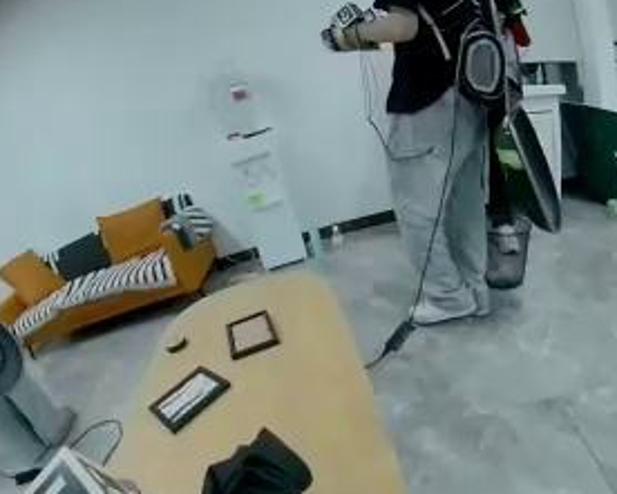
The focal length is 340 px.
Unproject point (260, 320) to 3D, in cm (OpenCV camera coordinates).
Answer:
(-11.4, 17.3, 79.3)

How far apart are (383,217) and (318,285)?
5.501 feet

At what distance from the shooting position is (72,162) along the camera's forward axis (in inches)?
83.61

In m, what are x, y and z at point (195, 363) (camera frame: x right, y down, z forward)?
(-0.254, 0.254, 0.701)

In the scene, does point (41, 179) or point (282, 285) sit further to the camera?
point (41, 179)

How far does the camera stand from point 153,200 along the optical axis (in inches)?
86.87

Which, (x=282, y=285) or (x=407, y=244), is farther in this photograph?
(x=407, y=244)

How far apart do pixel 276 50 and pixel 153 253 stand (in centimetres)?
147.6

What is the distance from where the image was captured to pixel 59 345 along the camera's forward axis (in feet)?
7.117

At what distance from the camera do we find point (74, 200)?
2.204 metres

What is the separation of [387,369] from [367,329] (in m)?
0.268

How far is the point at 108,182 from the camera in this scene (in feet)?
7.228

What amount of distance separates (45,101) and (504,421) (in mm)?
3012

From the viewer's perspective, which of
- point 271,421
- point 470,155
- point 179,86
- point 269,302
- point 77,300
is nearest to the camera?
point 271,421

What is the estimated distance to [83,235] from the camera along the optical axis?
2289 mm

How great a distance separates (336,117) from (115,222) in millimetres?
1605

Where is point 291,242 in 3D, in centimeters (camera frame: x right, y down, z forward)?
(-10.4, -3.1, 218.3)

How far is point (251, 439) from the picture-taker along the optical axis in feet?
1.525

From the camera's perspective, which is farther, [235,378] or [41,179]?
[41,179]

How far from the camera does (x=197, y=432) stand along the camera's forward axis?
0.496 metres

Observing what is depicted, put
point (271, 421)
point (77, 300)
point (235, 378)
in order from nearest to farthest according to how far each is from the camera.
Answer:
point (271, 421) < point (235, 378) < point (77, 300)

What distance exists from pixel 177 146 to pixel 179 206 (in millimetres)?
402

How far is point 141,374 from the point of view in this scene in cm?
147.4
